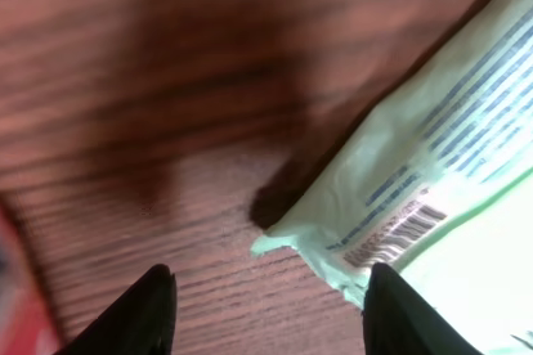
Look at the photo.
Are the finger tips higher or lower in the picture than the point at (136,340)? higher
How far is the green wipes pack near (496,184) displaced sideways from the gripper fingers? 0.05 m to the right
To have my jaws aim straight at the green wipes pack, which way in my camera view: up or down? up
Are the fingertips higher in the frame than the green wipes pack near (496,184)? no
